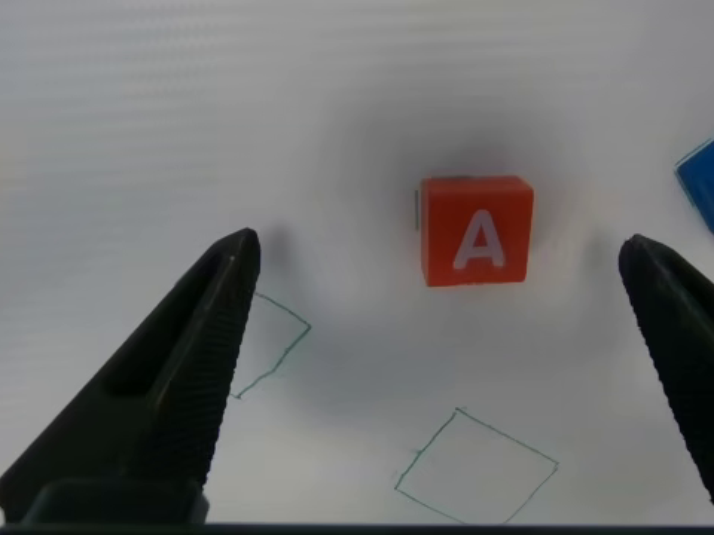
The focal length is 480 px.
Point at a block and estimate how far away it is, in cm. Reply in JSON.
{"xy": [478, 231], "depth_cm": 13.4}
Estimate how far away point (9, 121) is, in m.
0.125
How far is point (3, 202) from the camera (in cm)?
13.3
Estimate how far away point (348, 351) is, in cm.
16.5
